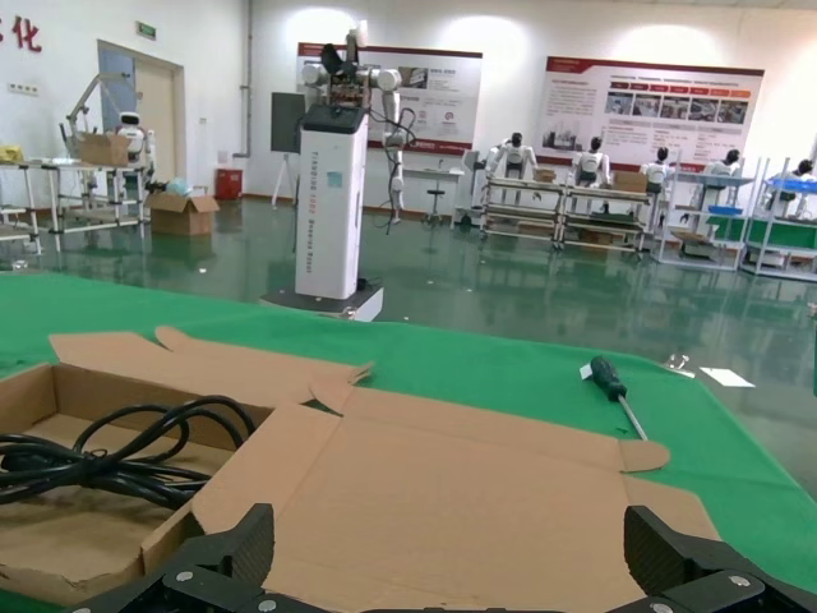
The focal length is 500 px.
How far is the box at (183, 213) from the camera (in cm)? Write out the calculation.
Physical span ≈ 62.3 cm
Opposite edges: (151, 213), (213, 213)
Span in the image = 213 − 151 = 62 px
Depth = focal length × physical span / span in the image = 500 × 62.3 / 62 = 502.4 cm
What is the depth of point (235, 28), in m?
6.53
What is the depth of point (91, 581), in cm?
25.6
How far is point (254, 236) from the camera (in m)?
5.22
